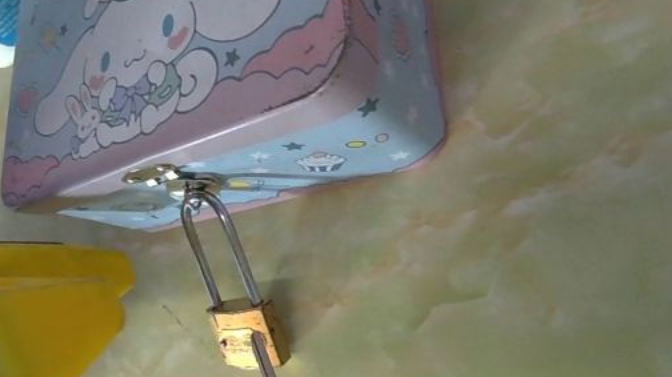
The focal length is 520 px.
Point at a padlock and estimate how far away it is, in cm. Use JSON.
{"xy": [236, 317], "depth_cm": 20.0}
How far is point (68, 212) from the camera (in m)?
0.227
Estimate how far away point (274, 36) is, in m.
0.142
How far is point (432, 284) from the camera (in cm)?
18.0
